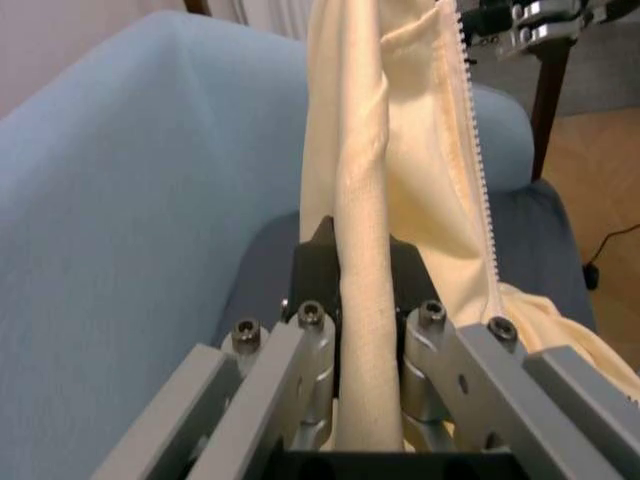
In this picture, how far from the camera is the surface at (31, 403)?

0.354 m

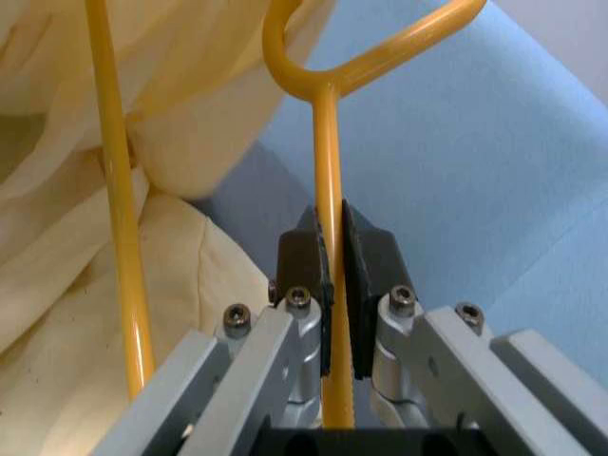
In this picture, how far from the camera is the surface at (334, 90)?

0.135 m

